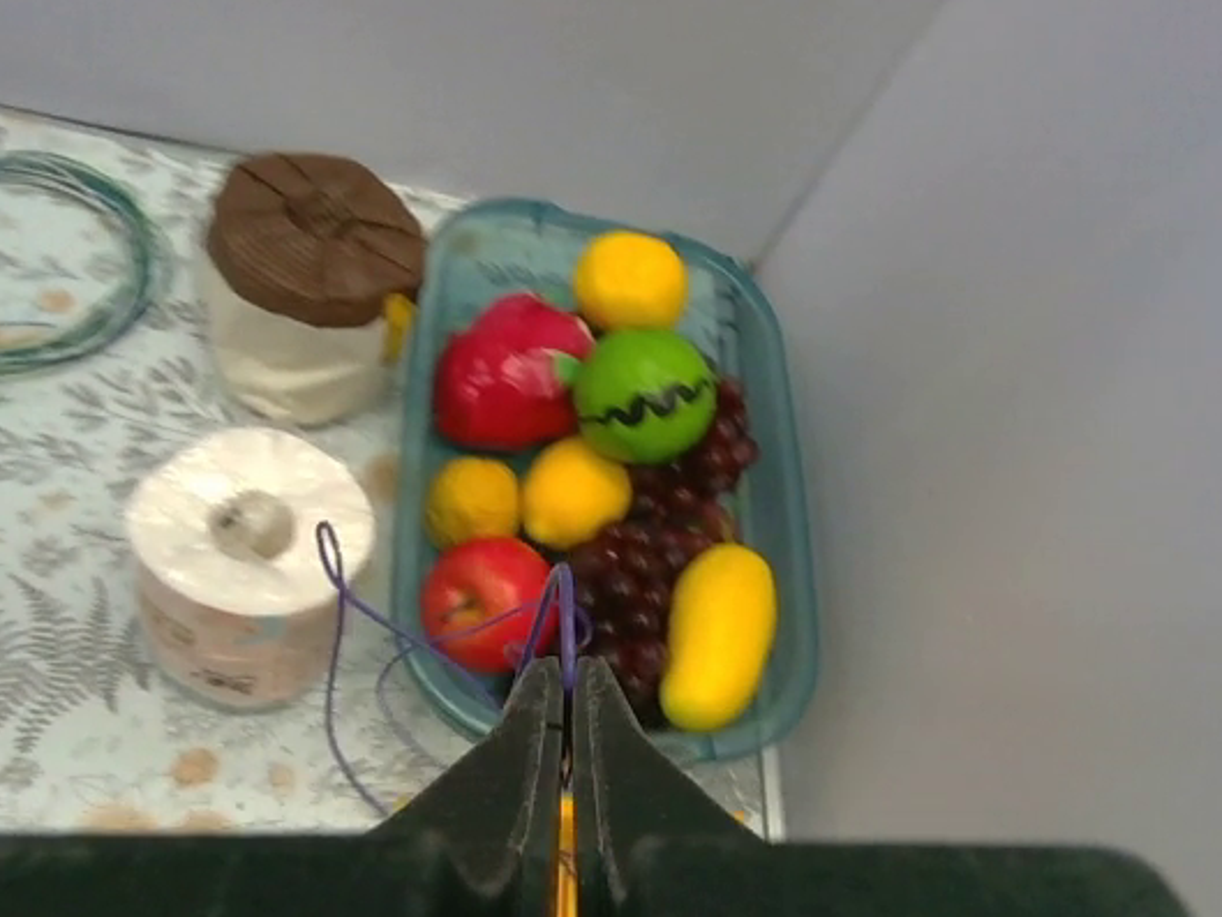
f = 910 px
The paper roll at (241, 608) measures 10.1 cm across.
Looking at the paper roll at (241, 608) and the teal fruit basket at (509, 245), the one further back is the teal fruit basket.
